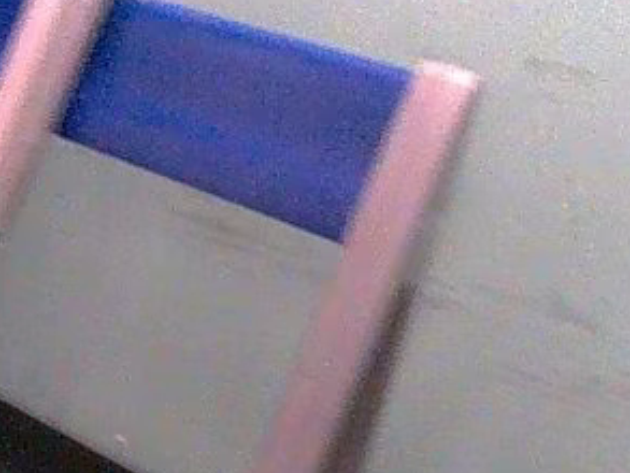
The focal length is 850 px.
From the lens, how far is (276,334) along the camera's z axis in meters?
0.47

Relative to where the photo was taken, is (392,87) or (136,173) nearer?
(392,87)

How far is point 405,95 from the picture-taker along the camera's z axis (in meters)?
0.31

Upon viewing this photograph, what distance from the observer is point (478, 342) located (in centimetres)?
43.0

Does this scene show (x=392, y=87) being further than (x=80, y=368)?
No

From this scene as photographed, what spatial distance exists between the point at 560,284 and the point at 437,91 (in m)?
0.15

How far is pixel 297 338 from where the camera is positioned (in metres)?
0.46

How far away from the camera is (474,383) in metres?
0.43

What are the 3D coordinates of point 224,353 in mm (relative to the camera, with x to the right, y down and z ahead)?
(-51, 67, 477)

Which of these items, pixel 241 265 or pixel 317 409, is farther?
pixel 241 265

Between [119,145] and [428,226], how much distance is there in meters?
0.13

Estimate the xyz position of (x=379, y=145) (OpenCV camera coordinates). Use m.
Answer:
(0.022, -0.032, 0.312)

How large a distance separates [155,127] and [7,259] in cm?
22.9

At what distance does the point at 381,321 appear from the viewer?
1.008 feet

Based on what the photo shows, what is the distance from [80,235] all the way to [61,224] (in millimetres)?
15

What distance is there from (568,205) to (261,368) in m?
0.18

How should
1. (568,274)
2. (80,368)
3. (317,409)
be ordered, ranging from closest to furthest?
(317,409), (568,274), (80,368)

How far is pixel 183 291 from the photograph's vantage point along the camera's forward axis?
48.0 centimetres

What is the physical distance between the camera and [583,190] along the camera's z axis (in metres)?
0.41

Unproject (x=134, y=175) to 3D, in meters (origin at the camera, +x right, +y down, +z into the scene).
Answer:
(-0.104, -0.035, 0.482)

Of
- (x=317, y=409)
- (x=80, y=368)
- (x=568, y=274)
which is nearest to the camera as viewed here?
(x=317, y=409)

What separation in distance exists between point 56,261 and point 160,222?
0.254ft

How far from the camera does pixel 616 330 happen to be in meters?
0.41
